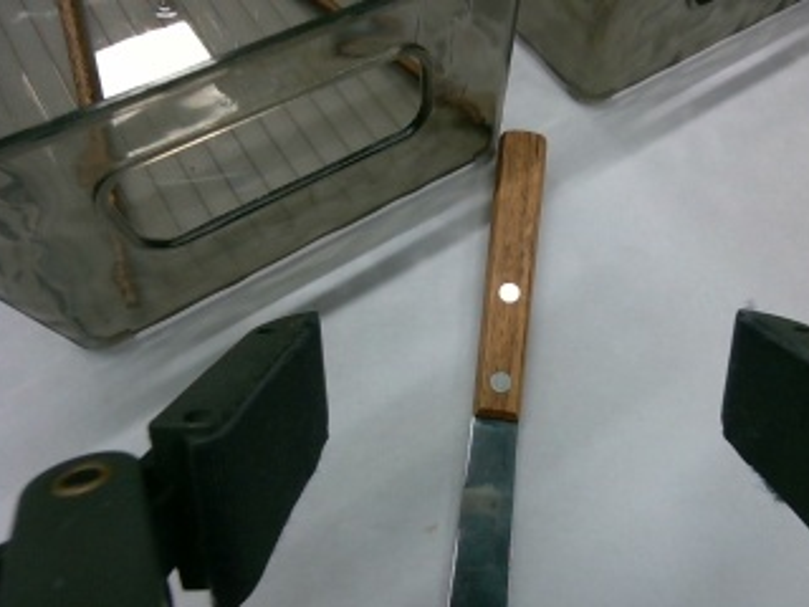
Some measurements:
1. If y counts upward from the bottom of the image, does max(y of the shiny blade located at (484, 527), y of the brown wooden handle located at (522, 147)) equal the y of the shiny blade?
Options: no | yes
no
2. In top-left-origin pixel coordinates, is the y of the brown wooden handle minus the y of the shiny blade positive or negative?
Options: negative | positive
negative
